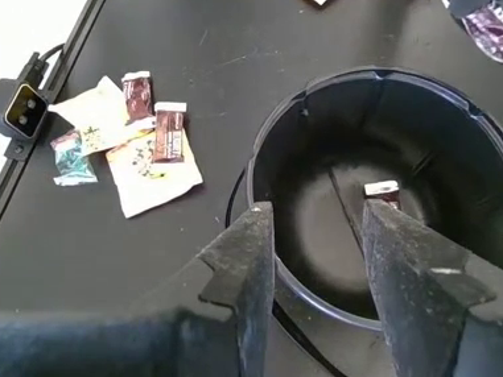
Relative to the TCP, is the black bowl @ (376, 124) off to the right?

yep

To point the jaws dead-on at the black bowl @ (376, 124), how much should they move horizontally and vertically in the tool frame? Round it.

right: 8 cm, then down: 5 cm

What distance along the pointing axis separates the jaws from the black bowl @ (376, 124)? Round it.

26 cm

